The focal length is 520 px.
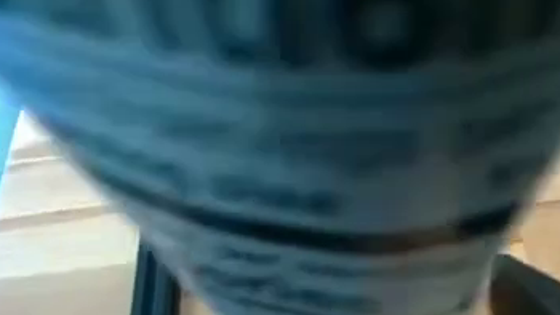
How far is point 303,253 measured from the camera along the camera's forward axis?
0.169 feet

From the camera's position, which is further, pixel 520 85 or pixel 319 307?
pixel 319 307

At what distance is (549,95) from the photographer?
0.130 feet

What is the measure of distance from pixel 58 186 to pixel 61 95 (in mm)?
364

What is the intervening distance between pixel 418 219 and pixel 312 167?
0.012 metres

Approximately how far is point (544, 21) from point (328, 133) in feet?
0.058

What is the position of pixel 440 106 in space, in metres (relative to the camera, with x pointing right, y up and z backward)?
(0.012, 0.004, -0.039)

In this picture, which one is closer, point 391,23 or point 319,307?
point 391,23

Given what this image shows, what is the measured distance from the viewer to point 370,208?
4.6cm

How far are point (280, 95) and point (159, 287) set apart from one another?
0.949 ft

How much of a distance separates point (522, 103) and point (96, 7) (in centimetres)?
3.2

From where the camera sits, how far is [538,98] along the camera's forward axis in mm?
39

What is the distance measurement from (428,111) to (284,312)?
3.3 centimetres

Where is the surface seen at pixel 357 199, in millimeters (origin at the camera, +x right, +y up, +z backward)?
(7, -4, -45)

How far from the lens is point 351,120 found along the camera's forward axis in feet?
0.131

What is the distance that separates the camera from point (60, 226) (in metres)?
0.364

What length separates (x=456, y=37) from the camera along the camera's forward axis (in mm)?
35

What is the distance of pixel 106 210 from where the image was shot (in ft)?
1.190

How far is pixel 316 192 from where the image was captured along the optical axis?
1.78 inches

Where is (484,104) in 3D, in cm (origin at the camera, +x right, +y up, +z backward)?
(1.6, 0.4, -3.9)
